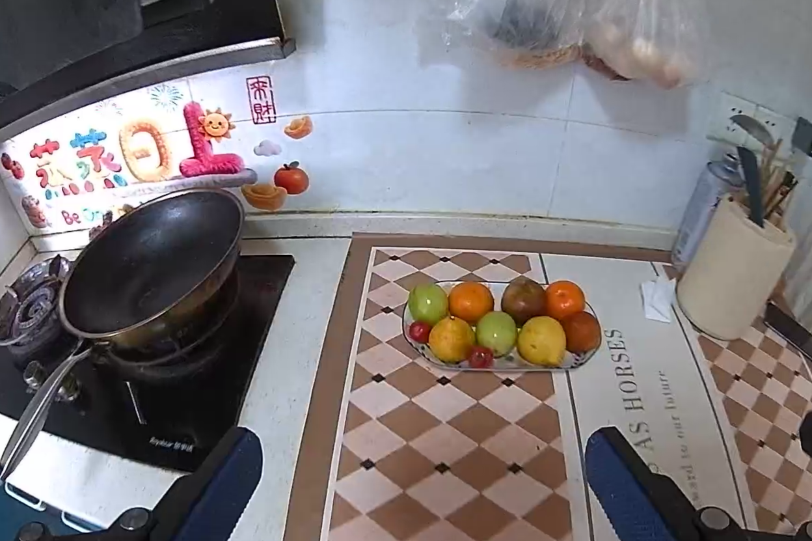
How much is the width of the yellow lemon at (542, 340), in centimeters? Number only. 6.3
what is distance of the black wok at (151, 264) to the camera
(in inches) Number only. 22.9
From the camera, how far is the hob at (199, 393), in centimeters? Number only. 50.7
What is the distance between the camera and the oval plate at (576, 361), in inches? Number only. 21.2
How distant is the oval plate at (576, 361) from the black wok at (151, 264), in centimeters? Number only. 66.9
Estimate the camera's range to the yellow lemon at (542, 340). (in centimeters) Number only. 50.6
